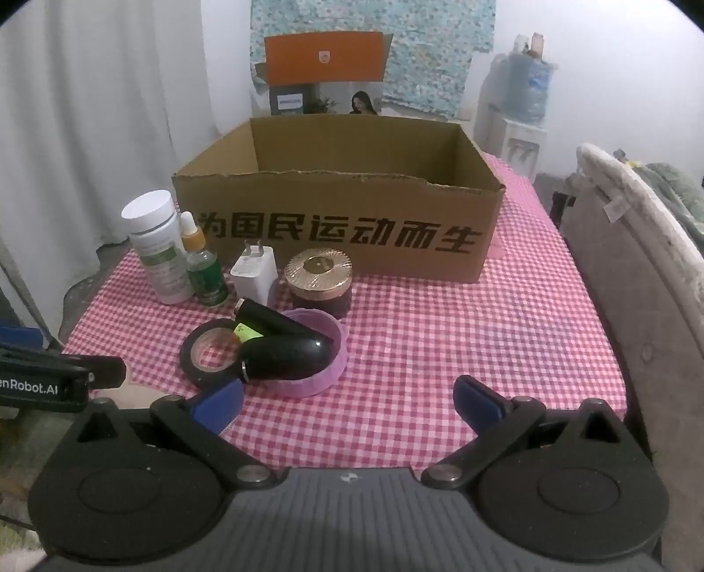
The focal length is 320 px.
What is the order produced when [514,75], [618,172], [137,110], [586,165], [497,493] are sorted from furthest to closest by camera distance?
[514,75]
[137,110]
[586,165]
[618,172]
[497,493]

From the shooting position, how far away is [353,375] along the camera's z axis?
252 millimetres

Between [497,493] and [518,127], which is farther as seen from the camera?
[518,127]

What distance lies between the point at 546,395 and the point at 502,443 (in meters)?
0.212

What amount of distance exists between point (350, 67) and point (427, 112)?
0.823 meters

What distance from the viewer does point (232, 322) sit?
0.273 meters

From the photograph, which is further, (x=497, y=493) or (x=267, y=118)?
(x=267, y=118)

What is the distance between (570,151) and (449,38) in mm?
1015

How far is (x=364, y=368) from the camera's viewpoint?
256 millimetres

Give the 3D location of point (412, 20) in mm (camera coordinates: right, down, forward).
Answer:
(342, -1504, 1269)

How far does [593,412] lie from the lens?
0.066m

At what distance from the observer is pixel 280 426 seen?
0.218m

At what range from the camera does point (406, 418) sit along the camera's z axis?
0.222 m

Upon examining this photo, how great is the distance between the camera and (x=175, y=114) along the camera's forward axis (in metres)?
1.229

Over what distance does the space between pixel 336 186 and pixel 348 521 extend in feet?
0.837

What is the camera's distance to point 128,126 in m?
0.996

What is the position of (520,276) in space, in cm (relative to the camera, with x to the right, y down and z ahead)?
(19.4, -2.6, 33.6)

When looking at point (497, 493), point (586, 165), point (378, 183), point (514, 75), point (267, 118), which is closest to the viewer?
point (497, 493)

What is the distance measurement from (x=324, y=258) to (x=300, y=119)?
26.4 cm

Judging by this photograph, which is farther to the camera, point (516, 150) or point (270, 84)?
point (516, 150)

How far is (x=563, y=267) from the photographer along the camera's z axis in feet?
1.136

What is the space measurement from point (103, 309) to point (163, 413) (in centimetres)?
32.8

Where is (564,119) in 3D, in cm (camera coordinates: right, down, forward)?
(130.2, -108.8, 145.3)
